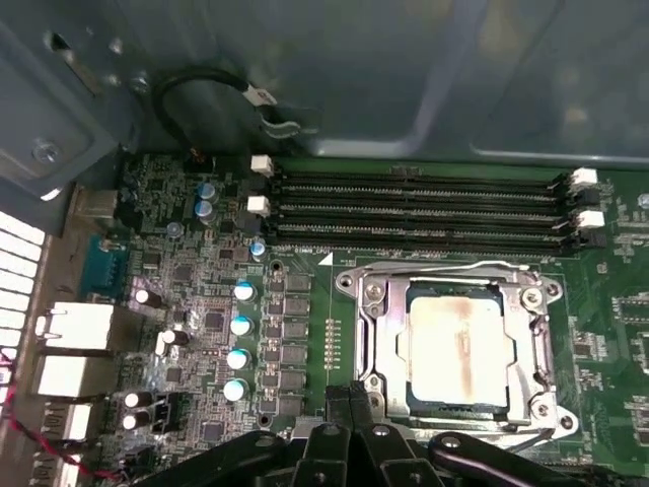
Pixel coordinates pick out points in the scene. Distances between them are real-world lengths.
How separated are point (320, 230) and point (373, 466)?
4.42 inches

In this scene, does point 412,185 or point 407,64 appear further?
point 412,185

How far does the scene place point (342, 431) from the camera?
0.368ft

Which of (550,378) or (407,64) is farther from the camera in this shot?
(550,378)

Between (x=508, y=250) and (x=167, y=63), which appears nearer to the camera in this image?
(x=167, y=63)

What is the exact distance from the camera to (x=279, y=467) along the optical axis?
104mm

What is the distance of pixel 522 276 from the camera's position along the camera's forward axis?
180mm

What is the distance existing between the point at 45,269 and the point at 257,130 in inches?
4.04

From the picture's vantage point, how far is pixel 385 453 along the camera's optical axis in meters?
0.099

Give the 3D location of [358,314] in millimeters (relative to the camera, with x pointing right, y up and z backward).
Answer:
(16, -29, -175)

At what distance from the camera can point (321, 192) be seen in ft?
0.633

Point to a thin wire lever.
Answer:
(462, 267)

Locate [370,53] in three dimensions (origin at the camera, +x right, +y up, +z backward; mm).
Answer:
(17, 67, -138)

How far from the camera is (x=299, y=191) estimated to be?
193 mm

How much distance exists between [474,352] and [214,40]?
15.5 cm

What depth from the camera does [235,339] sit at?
0.176 meters

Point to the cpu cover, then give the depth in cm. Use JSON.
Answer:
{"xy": [384, 336], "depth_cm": 17.1}

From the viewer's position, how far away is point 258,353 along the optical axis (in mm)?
174

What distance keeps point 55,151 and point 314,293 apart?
112mm
